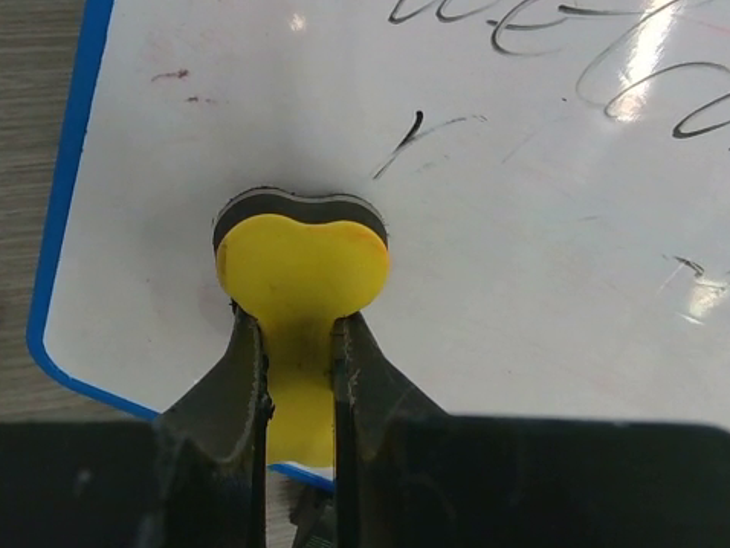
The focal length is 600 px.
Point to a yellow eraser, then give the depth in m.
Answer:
(300, 258), 0.123 m

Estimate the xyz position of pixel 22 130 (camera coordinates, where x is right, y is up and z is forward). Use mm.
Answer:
(-135, 56, 223)

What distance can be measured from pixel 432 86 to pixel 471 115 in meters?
0.010

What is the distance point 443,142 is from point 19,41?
0.628ft

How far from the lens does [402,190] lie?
0.132 m

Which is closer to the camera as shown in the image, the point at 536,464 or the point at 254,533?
the point at 536,464

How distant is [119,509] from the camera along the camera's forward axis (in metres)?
0.030

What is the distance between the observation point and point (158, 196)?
0.143 m

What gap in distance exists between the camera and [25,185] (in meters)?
0.224

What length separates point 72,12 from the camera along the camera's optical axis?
0.745 ft

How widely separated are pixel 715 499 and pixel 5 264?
24.7cm

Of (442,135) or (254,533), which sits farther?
(442,135)

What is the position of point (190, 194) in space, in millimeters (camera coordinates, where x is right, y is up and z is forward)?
(-42, 19, 142)

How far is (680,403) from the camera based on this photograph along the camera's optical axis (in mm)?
168

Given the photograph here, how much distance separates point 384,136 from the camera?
0.125 m

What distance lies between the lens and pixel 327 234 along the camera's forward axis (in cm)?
12.1

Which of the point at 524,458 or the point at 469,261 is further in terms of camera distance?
the point at 469,261

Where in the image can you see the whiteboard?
(293, 78)

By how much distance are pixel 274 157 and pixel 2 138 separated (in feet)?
0.512
